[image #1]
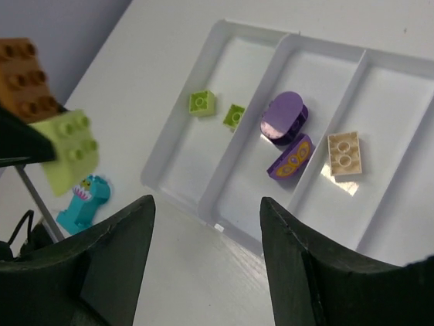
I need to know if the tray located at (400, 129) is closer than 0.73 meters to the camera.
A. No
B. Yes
B
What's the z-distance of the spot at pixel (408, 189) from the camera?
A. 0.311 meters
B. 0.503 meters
A
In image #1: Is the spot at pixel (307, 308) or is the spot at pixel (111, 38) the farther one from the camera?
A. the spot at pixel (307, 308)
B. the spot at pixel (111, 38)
B
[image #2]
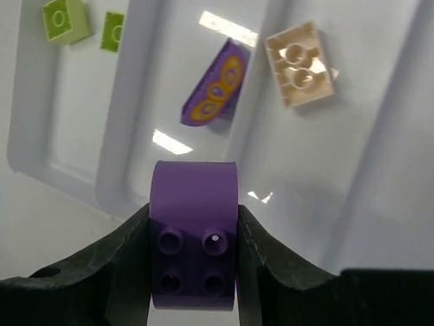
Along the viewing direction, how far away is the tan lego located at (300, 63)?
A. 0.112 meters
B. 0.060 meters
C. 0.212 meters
C
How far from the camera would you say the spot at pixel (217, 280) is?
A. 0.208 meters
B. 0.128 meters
B
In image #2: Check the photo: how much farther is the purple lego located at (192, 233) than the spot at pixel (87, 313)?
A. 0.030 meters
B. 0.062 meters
B
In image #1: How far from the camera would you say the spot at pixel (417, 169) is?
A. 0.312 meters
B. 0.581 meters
A
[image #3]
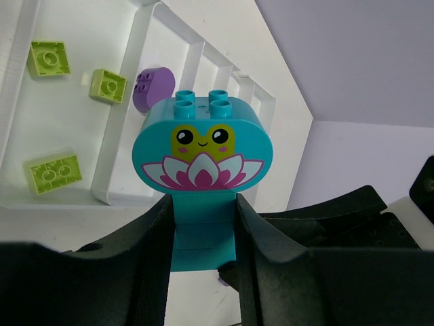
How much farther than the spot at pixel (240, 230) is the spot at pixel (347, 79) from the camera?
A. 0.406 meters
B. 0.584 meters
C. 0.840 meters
B
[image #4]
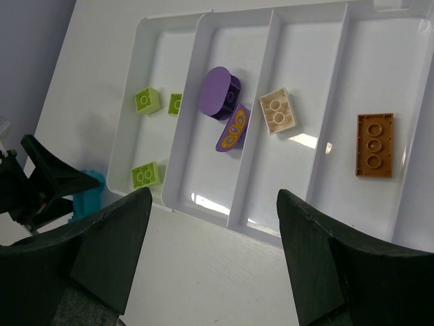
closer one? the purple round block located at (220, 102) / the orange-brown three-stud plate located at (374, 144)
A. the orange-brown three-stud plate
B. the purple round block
A
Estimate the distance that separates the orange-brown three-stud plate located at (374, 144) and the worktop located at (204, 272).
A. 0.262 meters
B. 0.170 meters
A
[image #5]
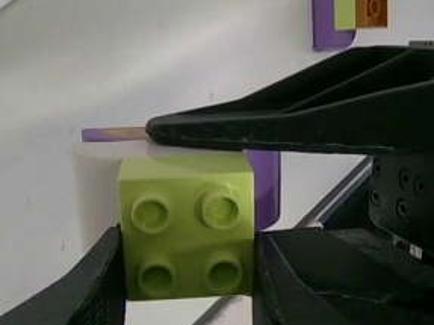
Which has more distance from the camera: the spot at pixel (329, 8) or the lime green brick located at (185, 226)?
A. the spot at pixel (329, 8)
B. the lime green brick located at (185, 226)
A
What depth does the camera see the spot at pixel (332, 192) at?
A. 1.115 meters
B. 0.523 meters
B
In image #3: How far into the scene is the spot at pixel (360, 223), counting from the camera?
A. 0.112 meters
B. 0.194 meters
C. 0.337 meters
B
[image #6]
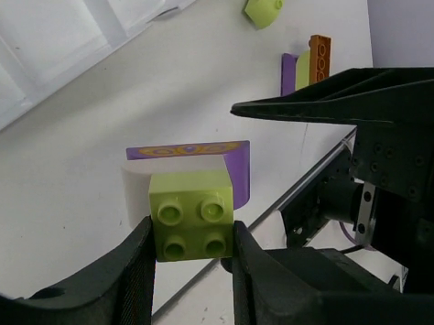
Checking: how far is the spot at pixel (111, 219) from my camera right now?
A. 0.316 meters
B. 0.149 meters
A
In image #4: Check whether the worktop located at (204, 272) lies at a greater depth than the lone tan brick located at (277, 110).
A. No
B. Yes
B
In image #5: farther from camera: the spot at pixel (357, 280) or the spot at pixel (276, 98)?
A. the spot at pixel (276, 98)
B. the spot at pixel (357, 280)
A
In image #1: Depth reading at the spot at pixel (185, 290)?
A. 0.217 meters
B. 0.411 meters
B
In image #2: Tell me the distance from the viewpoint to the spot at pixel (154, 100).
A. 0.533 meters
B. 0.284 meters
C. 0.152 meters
B
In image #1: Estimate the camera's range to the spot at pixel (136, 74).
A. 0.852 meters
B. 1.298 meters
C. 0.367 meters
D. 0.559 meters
D
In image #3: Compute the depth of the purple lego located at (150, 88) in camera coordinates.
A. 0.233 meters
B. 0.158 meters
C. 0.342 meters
C
